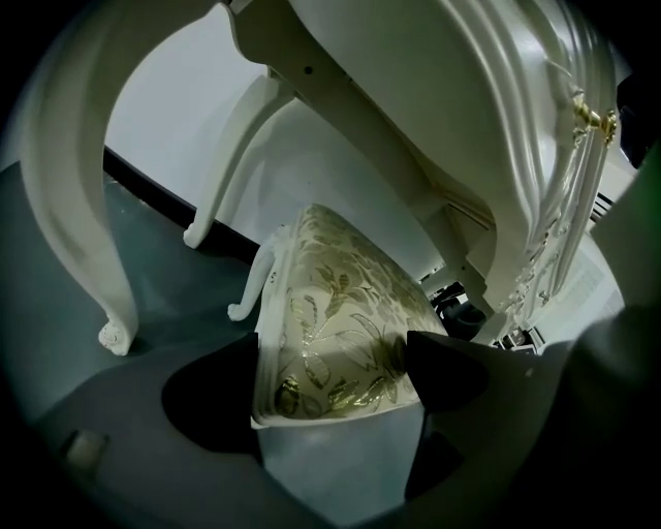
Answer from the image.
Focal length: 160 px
**the depth at the spot at x=336, y=120 in cm? Return JSON.**
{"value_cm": 26.8}

**From where this photo was taken, how far away is the spot at x=406, y=243 in cm? Return JSON.**
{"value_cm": 58.9}

**Which is more close to camera, the spot at x=244, y=135 or the spot at x=386, y=137? Return JSON.**
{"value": "spot at x=244, y=135"}

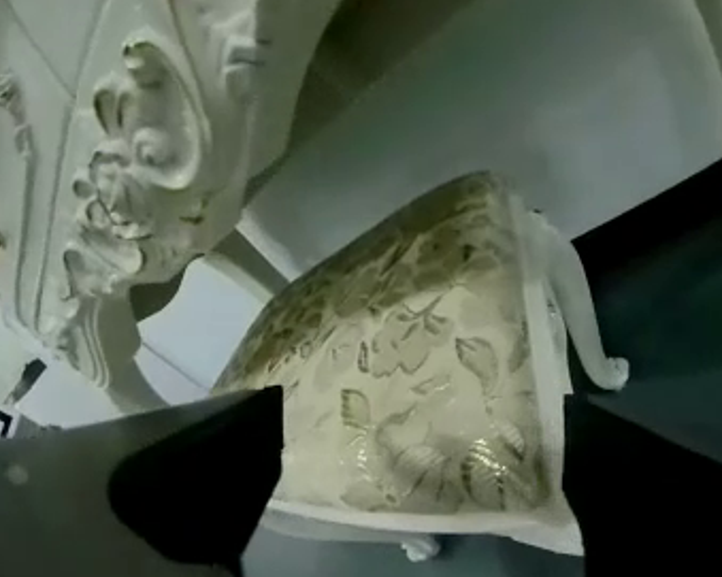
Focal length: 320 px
**the depth at the spot at x=631, y=92 in cm? Return JSON.**
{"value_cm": 31.3}

**From where this photo was taken, how far away is the spot at x=346, y=156 in cm? Return JSON.**
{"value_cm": 52.3}

**Which is more close to camera, the spot at x=386, y=118 or the spot at x=235, y=126? Return JSON.**
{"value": "spot at x=235, y=126"}

